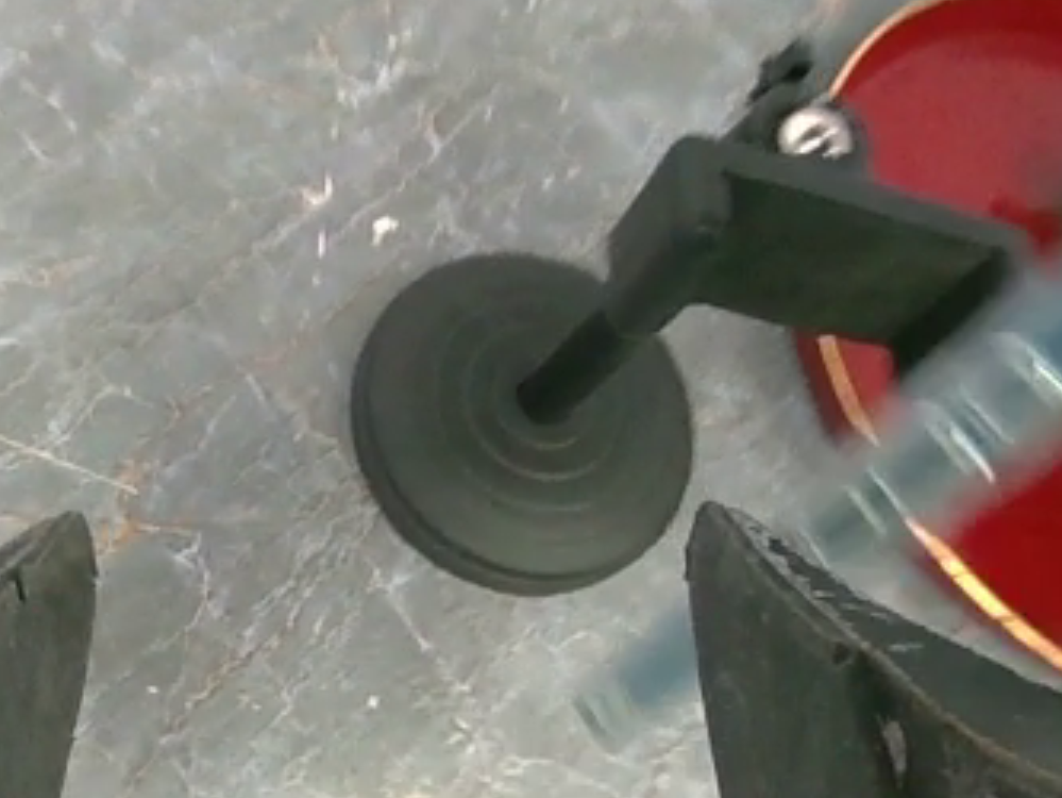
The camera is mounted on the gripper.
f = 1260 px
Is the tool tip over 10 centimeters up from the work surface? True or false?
true

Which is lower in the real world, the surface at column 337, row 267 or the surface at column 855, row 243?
the surface at column 337, row 267

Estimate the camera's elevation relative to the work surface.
~36.1 centimeters

